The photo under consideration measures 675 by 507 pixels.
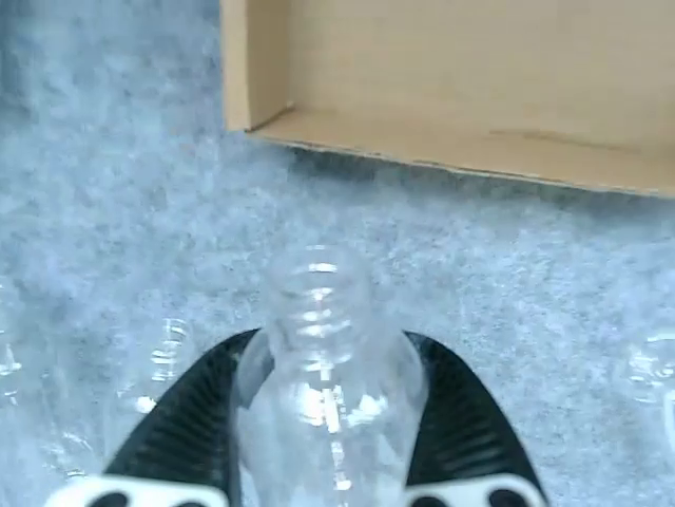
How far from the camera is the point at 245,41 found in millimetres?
104

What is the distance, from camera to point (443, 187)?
16.3 cm

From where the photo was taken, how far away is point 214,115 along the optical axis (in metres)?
0.154

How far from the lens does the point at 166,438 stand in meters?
0.087

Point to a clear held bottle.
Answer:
[322, 401]

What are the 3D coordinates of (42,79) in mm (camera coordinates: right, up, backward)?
(-96, 55, -149)

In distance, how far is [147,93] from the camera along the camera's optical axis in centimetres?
15.1

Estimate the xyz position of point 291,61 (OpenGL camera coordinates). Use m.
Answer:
(-0.018, 0.058, -0.145)

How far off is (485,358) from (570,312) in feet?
0.123

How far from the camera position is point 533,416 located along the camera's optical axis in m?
0.208

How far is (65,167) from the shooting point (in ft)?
0.532

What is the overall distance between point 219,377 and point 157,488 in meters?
0.030

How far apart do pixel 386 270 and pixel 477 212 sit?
39 mm

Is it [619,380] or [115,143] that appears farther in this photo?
[619,380]

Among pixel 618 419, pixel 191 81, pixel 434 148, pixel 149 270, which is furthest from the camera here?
pixel 618 419

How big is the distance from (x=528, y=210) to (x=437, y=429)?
10.1cm

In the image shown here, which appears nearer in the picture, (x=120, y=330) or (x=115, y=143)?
(x=115, y=143)

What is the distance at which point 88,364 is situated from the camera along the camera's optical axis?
19.9 cm
